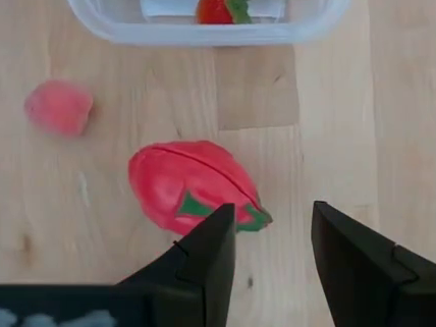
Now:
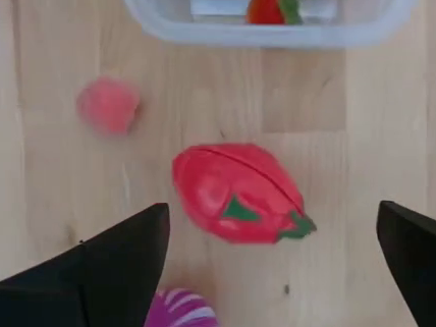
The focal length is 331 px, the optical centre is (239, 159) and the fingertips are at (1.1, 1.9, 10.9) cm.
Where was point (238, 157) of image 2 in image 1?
[193, 154]
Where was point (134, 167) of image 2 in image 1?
[91, 170]
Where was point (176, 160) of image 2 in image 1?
[132, 160]
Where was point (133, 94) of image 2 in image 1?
[86, 96]
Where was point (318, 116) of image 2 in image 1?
[271, 111]
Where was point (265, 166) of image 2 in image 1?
[219, 162]
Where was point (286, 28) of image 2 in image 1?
[235, 27]
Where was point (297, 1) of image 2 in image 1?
[245, 1]
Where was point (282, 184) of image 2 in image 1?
[236, 179]
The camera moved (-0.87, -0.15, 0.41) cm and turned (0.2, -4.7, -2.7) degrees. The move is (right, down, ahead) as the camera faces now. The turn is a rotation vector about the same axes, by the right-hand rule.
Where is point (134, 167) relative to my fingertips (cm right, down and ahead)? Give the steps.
Match in image 1: (91, 170)
Lens distortion: small
With the camera's turn undone = (91, 170) rotated by (-0.2, 4.7, 2.7) degrees = (122, 165)
Parallax in x = 122 - 134 = -12 px
Pixels from centre = 122 - 239 = -117 px
Depth = (focal length × move right - pixels from centre × move ahead) / parallax = (331 × (-0.87) - (-117) × 0.41) / (-12) = (-287.97 - (-47.97)) / (-12) = -240 / (-12) = 20.0 cm
Right of the camera = (x - centre x) × depth / focal length = (134 - 239) × 20.0 / 331 = -6.3 cm
Down from the camera = (y - centre y) × depth / focal length = (167 - 159) × 20.0 / 331 = 0.5 cm
From the fingertips = (right, down, depth) - fingertips = (-6.3, 0.5, 20.0) - (1.1, 1.9, 10.9) = (-7.4, -1.4, 9.1) cm
Between the fingers? no
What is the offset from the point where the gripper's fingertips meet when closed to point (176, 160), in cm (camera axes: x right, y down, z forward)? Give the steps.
Match in image 1: (132, 160)
Lens distortion: small
With the camera's turn undone = (132, 160) rotated by (-0.2, 4.7, 2.7) degrees = (161, 157)
Parallax in x = 161 - 176 = -15 px
Pixels from centre = 161 - 239 = -78 px
Depth = (focal length × move right - pixels from centre × move ahead) / parallax = (331 × (-0.87) - (-78) × 0.41) / (-15) = (-287.97 - (-31.98)) / (-15) = -255.99 / (-15) = 17.1 cm
Right of the camera = (x - centre x) × depth / focal length = (176 - 239) × 17.1 / 331 = -3.3 cm
Down from the camera = (y - centre y) × depth / focal length = (160 - 159) × 17.1 / 331 = 0.1 cm
From the fingertips = (right, down, depth) - fingertips = (-3.3, 0.1, 17.1) - (1.1, 1.9, 10.9) = (-4.4, -1.8, 6.2) cm
Between the fingers? no
